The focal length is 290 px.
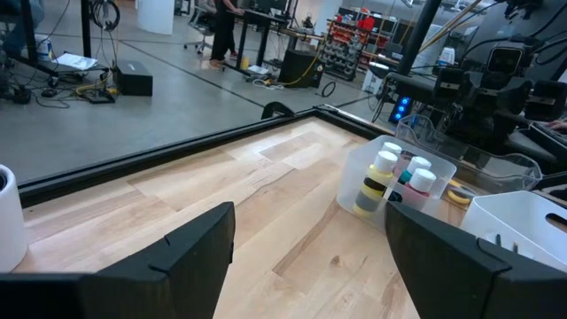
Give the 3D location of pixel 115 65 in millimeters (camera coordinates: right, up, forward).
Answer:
(-1816, 1033, 3028)

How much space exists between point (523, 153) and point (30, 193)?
3.778ft

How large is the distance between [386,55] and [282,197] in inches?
207.70

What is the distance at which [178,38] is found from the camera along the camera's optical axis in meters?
5.65

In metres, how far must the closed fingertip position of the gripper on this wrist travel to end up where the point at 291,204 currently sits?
0.31

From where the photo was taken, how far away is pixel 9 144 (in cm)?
176.1

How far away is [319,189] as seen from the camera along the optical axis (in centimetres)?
47.4

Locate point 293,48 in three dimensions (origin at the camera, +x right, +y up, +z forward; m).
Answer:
(0.128, 1.943, 4.886)

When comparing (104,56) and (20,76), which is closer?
(20,76)

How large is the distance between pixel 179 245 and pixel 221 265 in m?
0.02

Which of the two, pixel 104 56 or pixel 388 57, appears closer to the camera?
pixel 104 56

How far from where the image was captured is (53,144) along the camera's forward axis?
1869 millimetres

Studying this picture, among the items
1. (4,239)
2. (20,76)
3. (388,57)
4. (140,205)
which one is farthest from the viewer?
(388,57)

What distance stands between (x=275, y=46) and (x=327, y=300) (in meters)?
5.47

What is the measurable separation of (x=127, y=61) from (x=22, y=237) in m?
3.60

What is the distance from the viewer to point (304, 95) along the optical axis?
4630 millimetres

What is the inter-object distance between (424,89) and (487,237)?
73.6 centimetres

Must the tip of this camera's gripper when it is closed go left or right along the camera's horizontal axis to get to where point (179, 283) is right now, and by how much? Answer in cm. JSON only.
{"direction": "left", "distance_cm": 3.3}

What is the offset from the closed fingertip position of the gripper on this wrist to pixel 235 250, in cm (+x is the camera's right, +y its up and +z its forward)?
(-6.6, -7.7, 20.4)

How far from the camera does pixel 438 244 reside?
76mm

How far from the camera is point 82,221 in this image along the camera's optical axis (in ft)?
0.97

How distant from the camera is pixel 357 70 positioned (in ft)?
19.57

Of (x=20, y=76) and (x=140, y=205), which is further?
(x=20, y=76)

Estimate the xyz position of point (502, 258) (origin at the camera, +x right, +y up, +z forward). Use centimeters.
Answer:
(4.9, -2.2, 6.4)

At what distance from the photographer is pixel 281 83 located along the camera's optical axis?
4.75 metres

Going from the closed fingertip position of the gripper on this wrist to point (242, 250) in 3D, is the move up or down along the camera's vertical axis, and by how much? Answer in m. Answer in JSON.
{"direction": "down", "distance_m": 0.078}

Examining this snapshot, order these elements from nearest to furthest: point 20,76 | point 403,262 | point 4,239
point 403,262 → point 4,239 → point 20,76
